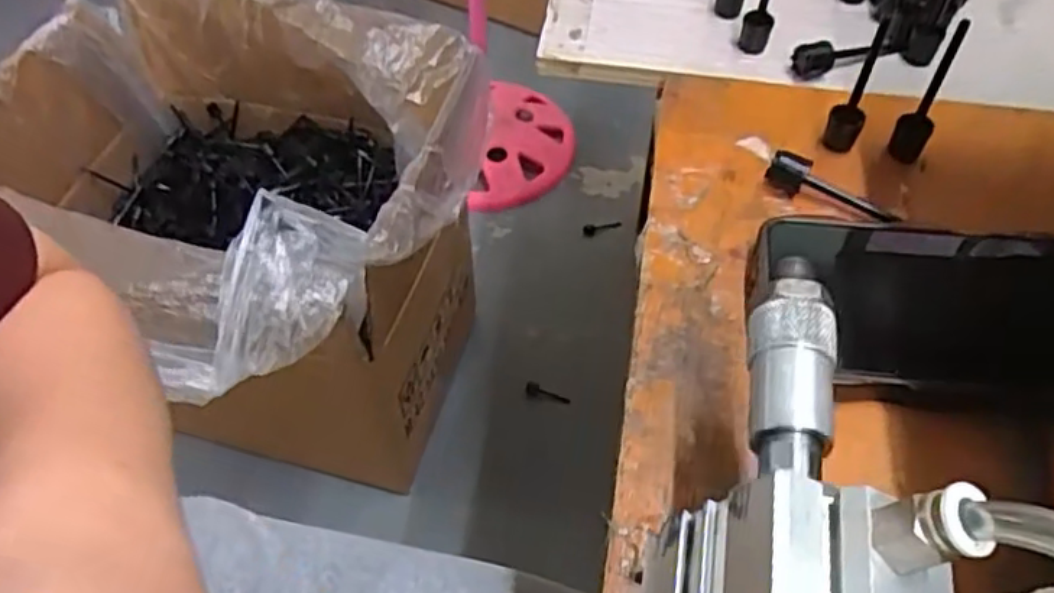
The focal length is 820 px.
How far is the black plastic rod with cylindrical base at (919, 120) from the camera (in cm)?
34.2
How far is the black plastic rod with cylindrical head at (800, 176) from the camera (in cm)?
34.2
